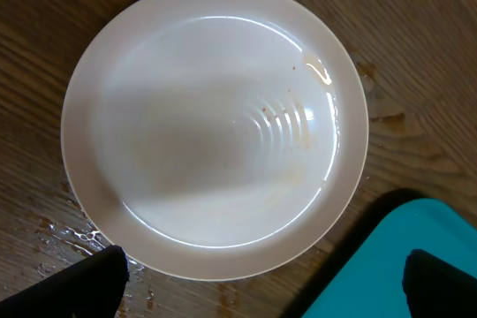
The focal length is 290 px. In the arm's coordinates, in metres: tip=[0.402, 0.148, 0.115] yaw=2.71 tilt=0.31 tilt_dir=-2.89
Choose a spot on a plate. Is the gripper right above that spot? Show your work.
Plate: pixel (215, 132)
Spot straight below the gripper: (225, 167)
Gap right in the picture ≈ -0.006 m
Gap up in the picture ≈ 0.025 m
Picture right, in the arm's axes = (cos(yaw), sin(yaw)) = (cos(2.71), sin(2.71)) = (-0.908, 0.418)
Picture up, in the arm's axes = (-sin(yaw), cos(yaw)) = (-0.418, -0.908)
Move = gap right × picture right + gap up × picture up = -0.006 × (-0.908, 0.418) + 0.025 × (-0.418, -0.908) = (-0.005, -0.025) m
Goal = tip + move = (0.402, 0.148) + (-0.005, -0.025) = (0.397, 0.123) m
Distance to move = √((-0.005)² + (-0.025)²) = 0.025 m
Lined up (within 0.02 m)? 0.025 ≥ 0.02, so no
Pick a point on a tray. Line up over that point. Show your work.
Tray: pixel (397, 243)
Spot straight below the gripper: (225, 167)
Gap right in the picture ≈ 0.156 m
Gap up in the picture ≈ -0.086 m
Picture right, in the arm's axes = (cos(yaw), sin(yaw)) = (cos(2.71), sin(2.71)) = (-0.908, 0.418)
Picture up, in the arm's axes = (-sin(yaw), cos(yaw)) = (-0.418, -0.908)
Move = gap right × picture right + gap up × picture up = 0.156 × (-0.908, 0.418) + (-0.086) × (-0.418, -0.908) = (-0.106, 0.143) m
Goal = tip + move = (0.402, 0.148) + (-0.106, 0.143) = (0.296, 0.291) m
Distance to move = √((-0.106)² + 0.143²) = 0.178 m
Already lined up (within 0.02 m)? 0.178 ≥ 0.02, so no
